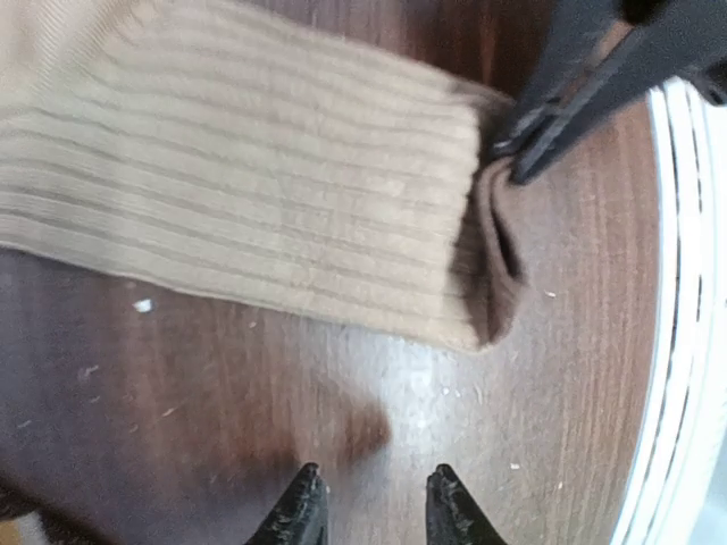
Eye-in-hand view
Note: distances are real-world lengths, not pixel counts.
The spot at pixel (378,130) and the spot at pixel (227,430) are 93 millimeters apart.
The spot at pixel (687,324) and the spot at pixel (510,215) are 137 millimeters apart.
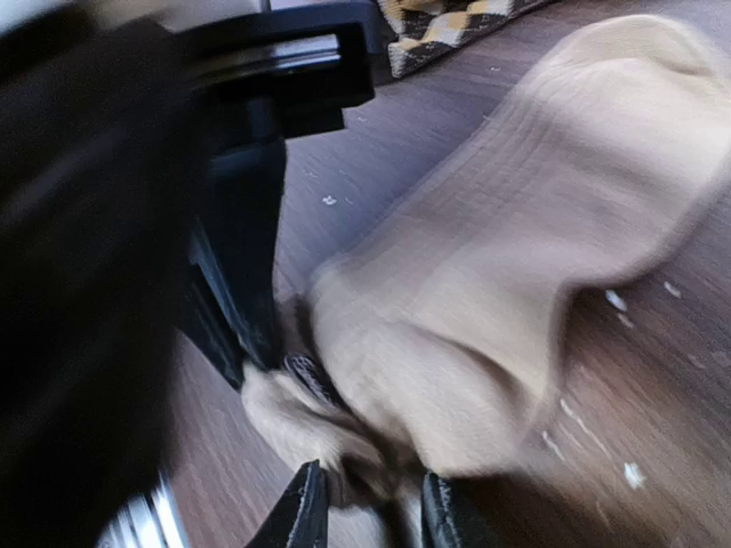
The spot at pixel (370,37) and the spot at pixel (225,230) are 54 millimeters apart.
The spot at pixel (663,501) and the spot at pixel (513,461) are 42 millimeters apart.
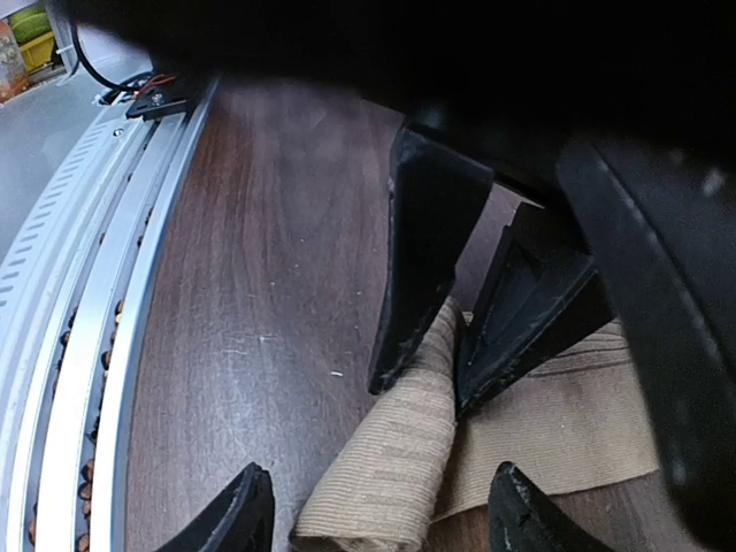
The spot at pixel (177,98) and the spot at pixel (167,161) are 91 millimeters apart.
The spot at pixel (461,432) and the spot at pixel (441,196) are 85 millimeters apart.
